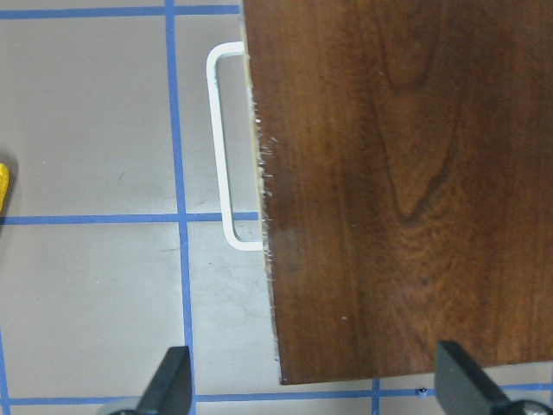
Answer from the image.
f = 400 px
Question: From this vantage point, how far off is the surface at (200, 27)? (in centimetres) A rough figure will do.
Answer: 46 cm

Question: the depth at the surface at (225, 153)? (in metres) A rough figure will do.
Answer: 0.48 m

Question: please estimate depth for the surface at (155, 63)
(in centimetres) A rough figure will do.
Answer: 47 cm

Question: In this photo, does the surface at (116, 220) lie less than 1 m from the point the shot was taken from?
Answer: yep

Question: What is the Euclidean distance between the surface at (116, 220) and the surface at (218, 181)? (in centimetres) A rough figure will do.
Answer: 13 cm

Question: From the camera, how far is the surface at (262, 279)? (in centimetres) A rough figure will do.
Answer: 50 cm

